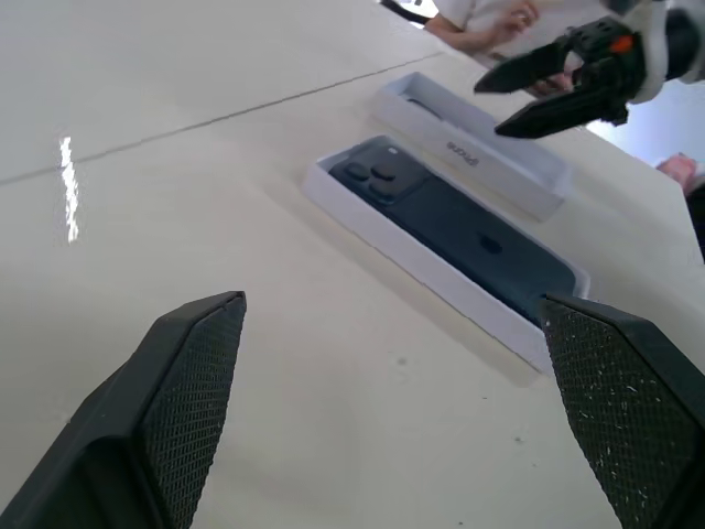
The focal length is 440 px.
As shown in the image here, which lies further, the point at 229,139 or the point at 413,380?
the point at 229,139

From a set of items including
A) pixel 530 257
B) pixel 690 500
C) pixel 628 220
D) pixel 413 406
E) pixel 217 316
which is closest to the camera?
pixel 690 500

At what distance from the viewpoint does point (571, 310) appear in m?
0.088

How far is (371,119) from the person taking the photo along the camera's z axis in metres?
0.379

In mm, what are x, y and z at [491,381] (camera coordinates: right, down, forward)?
(68, 56, 212)

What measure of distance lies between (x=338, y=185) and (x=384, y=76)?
273 mm

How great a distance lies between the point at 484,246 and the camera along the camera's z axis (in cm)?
25.5

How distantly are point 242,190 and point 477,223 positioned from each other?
143mm

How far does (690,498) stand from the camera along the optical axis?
0.197 ft

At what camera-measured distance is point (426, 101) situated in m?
0.438

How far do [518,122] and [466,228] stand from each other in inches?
4.33

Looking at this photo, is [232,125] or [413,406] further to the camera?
[232,125]

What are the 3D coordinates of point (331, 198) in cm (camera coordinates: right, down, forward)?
(-1.3, -3.9, 25.3)

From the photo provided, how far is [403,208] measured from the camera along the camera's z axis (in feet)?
0.825

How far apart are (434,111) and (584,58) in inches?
6.25

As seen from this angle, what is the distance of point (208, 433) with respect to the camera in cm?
7.8

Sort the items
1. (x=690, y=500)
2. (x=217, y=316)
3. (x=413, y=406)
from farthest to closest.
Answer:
(x=413, y=406)
(x=217, y=316)
(x=690, y=500)

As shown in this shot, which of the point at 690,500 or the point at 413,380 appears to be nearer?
the point at 690,500

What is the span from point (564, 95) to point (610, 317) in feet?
0.901

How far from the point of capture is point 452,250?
24.0 cm

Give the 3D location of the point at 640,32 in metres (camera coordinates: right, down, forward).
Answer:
(0.190, -0.155, 0.284)

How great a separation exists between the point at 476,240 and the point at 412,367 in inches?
3.76

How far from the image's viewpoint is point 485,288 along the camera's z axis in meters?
0.227
